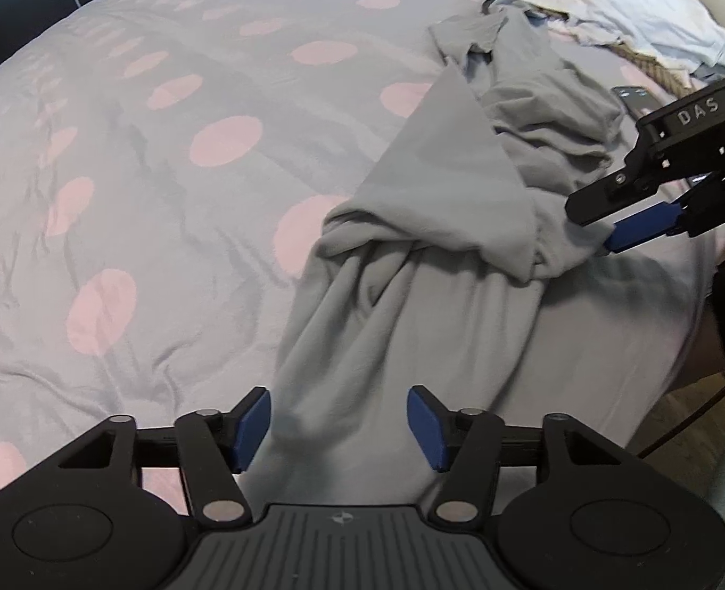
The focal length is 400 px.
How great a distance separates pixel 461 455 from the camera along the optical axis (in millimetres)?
84

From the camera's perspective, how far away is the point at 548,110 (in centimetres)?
27.9

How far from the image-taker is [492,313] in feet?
0.740

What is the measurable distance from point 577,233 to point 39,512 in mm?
270

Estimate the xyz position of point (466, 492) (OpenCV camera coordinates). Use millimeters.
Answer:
(20, 38, 69)

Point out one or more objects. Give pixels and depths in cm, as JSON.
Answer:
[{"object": "crumpled grey cotton garment", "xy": [451, 243], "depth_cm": 22.3}]

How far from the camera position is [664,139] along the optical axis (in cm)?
13.9

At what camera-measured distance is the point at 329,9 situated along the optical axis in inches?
19.63

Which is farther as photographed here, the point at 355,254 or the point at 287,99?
the point at 287,99

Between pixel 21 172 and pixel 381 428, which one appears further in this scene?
pixel 21 172

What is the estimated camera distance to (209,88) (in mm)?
401

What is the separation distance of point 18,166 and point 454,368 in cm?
61.1

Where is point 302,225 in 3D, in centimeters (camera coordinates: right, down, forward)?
(-4.4, -5.2, 29.1)

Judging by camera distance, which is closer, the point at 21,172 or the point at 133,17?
the point at 21,172

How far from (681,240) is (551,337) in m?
0.188

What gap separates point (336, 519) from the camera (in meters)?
0.061

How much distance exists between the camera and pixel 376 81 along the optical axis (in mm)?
380

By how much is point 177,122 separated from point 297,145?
0.518 feet
